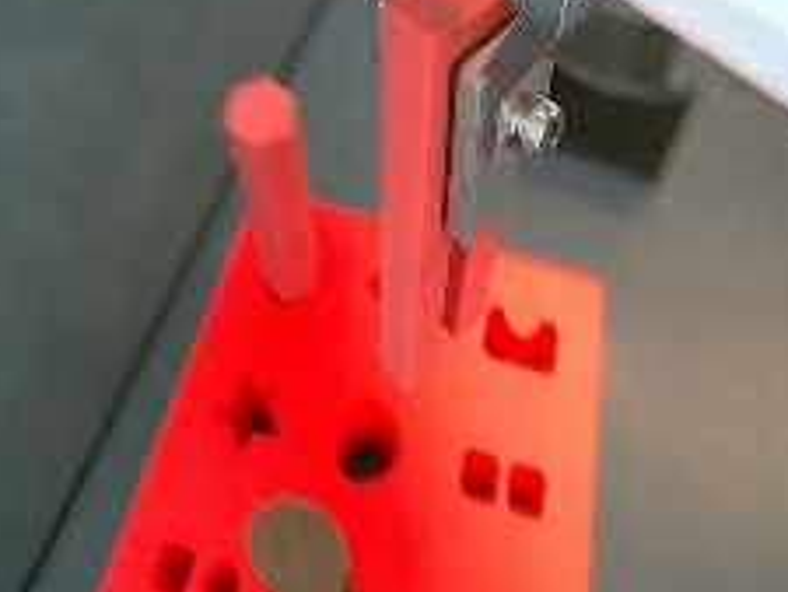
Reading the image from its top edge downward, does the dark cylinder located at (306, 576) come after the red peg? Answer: yes
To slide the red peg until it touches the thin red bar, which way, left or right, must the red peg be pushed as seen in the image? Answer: right
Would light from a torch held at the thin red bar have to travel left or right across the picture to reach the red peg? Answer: left
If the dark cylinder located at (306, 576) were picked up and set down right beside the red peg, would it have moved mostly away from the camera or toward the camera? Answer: away from the camera
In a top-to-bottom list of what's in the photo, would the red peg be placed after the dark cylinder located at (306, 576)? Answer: no
